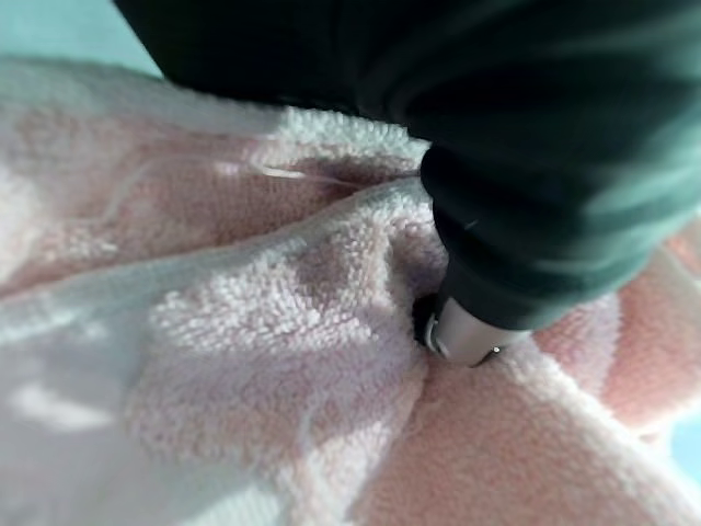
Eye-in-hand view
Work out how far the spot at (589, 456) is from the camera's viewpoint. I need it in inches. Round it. 4 inches.
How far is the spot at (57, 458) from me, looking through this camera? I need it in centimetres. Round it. 11 centimetres.
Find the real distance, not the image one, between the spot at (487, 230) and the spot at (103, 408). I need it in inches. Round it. 5 inches.
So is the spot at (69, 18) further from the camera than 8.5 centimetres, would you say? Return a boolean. True
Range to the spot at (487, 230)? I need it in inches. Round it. 3 inches.
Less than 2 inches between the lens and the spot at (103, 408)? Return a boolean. False
